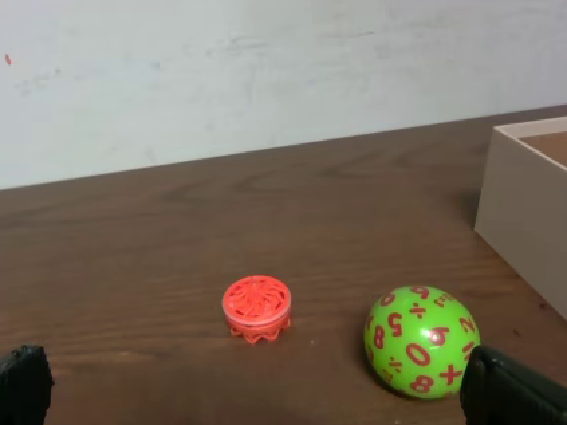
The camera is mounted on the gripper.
> Across the image, toward the ball at [422, 335], which way does the orange disc at [255, 300] need to go? Left or right?
Right
> is the orange disc at [255, 300] more than 5 inches across
No
